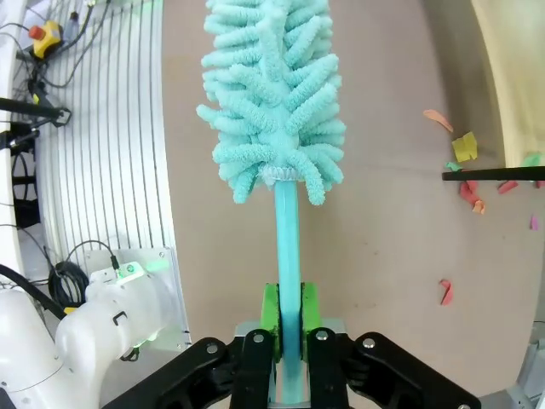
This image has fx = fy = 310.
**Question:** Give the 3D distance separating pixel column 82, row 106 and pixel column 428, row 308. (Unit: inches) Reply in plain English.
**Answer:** As the crow flies, pixel column 82, row 106 to pixel column 428, row 308 is 32.4 inches.

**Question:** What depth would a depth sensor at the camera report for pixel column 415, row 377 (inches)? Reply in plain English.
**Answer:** From where the picture was taken, pixel column 415, row 377 is about 3.1 inches away.

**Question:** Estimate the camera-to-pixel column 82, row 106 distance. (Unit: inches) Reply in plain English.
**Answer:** Pixel column 82, row 106 is at a depth of 24.0 inches.

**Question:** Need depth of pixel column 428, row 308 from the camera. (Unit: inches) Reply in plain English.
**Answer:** Pixel column 428, row 308 appears at a camera distance of 15.7 inches.

